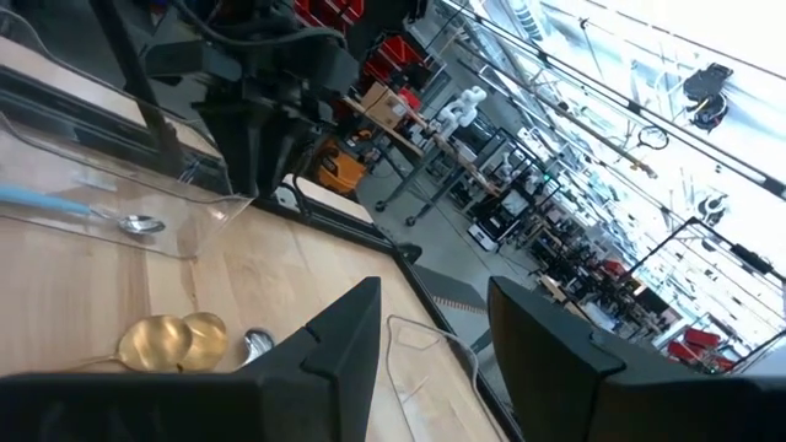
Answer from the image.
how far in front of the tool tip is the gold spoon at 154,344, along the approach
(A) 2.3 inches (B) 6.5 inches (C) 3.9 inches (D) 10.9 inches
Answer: (B) 6.5 inches
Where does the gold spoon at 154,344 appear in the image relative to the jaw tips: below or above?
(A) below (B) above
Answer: (A) below
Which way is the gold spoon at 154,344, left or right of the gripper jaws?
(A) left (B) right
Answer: (A) left
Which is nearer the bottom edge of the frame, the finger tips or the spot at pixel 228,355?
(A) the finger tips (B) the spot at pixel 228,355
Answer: (B) the spot at pixel 228,355
